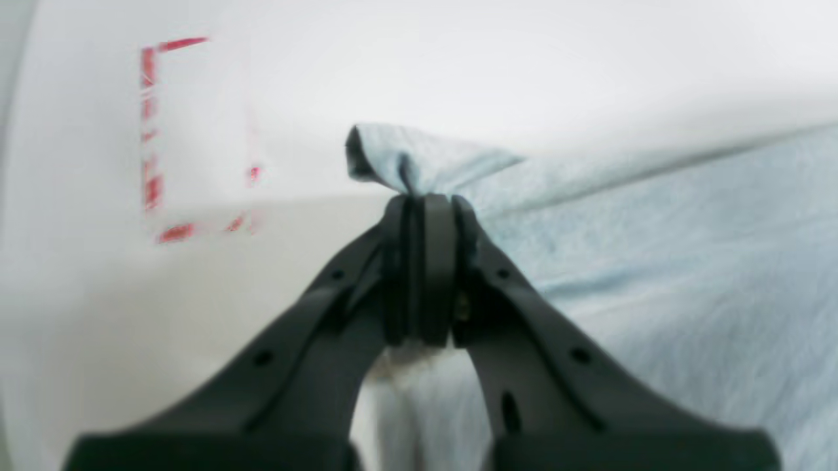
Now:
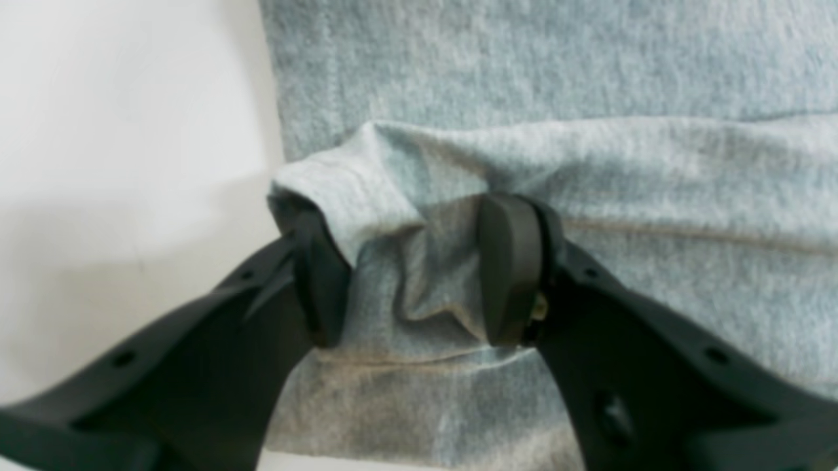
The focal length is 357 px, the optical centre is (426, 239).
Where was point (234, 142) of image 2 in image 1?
out of view
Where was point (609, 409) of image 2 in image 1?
on the gripper
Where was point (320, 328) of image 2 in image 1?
on the gripper
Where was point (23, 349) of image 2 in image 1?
out of view
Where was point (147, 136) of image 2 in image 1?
out of view
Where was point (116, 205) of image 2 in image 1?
out of view
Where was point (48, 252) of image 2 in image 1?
out of view
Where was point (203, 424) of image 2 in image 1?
on the gripper
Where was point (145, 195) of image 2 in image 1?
out of view
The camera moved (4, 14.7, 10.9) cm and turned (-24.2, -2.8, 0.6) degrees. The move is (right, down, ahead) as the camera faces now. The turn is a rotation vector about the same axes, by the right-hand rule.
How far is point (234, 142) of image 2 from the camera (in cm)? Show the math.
Match in image 1: out of view, so can't triangulate
Depth by eye ≈ 13.3 cm
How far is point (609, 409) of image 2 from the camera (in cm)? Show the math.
Match in image 1: it moves with the camera, so can't triangulate
Depth by eye ≈ 7.3 cm
